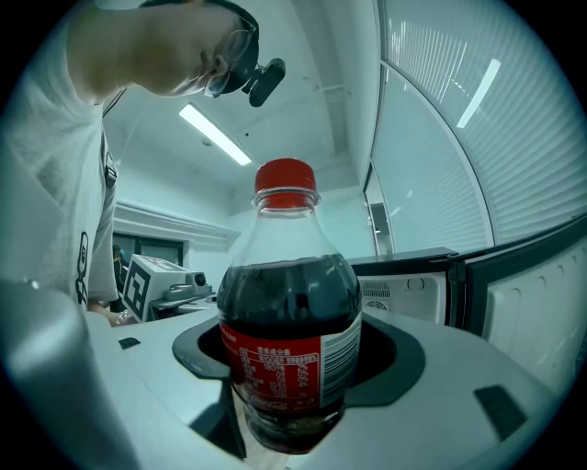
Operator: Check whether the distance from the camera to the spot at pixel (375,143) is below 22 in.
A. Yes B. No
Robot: B
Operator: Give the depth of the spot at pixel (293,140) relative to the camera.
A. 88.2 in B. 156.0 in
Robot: A
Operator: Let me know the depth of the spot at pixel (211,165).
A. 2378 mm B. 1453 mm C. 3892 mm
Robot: A
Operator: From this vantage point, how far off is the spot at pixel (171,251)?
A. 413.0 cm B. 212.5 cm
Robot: B
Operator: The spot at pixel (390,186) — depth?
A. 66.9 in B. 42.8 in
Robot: B
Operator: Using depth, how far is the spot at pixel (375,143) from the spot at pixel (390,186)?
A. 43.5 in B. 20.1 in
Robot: B
